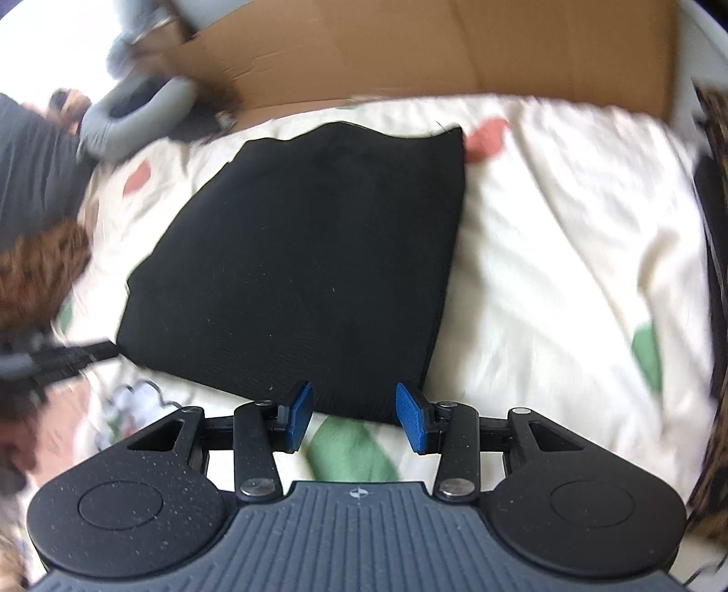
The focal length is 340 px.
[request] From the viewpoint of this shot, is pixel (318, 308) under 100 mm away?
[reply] Nope
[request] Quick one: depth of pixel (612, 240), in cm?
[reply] ~18.0 cm
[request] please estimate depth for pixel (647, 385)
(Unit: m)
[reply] ~0.132 m
